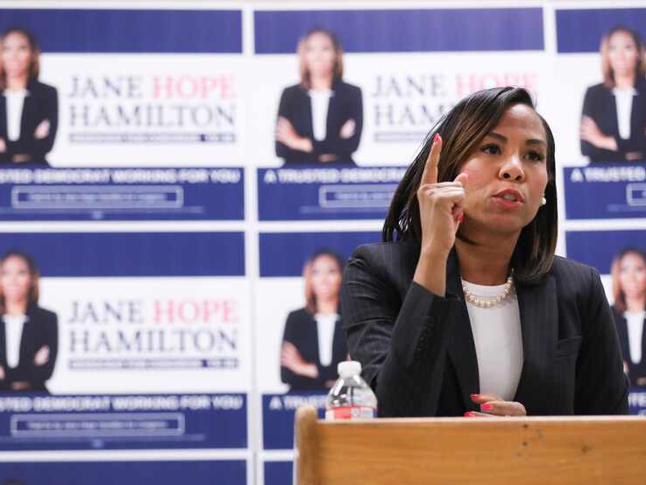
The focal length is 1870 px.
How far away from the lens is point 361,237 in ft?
25.6

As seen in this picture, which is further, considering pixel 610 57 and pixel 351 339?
pixel 610 57

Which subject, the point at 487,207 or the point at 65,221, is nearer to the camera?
the point at 487,207

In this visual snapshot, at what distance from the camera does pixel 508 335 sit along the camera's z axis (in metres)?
3.90

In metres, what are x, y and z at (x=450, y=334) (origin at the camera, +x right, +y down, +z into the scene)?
(0.25, 0.18, 3.68)

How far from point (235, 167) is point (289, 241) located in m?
0.39

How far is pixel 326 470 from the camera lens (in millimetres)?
2262

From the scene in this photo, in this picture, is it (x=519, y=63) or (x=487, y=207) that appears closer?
(x=487, y=207)

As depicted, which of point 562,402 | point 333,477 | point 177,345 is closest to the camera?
point 333,477

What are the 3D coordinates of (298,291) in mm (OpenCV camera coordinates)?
(-101, 202, 7707)

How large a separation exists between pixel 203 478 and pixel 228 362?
0.48 meters

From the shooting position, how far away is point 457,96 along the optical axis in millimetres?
7983

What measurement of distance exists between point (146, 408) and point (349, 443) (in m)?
5.37

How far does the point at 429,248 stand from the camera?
3416 millimetres

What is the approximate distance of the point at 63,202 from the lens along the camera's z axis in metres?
7.74

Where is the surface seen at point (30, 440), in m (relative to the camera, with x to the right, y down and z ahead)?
(-1.18, 0.80, 7.53)

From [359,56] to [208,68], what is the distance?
2.14 feet

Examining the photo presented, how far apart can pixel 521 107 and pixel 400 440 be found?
191cm

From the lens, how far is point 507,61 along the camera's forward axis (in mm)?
8045

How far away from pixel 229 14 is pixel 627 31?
172 cm

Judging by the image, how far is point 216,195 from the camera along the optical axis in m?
7.77

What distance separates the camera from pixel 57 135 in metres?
7.83

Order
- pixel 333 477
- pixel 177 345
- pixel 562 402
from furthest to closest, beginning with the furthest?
1. pixel 177 345
2. pixel 562 402
3. pixel 333 477
